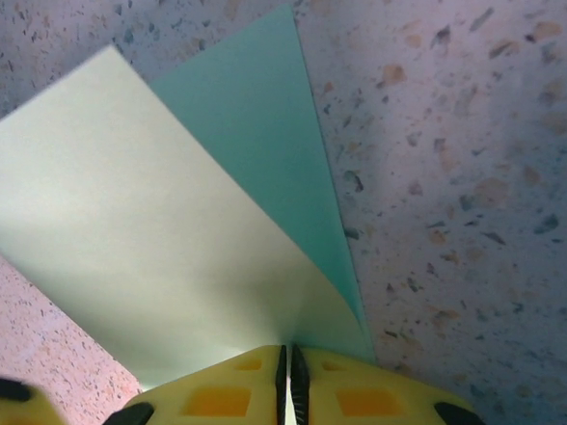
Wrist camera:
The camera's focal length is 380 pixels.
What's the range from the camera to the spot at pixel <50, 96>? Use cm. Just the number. 10.9
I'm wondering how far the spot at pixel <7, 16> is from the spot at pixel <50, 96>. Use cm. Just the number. 4.4
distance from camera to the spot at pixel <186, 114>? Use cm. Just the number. 8.8
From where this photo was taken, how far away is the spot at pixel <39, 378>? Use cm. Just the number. 21.2
